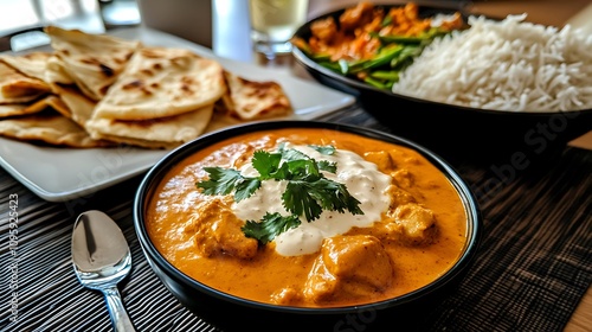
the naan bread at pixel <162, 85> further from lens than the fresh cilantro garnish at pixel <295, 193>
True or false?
true
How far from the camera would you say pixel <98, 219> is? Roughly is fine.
39 cm
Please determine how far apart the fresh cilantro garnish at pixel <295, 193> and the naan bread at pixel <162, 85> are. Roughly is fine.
23 cm
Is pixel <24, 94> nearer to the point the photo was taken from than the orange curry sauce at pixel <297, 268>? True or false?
false
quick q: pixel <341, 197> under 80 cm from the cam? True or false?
true
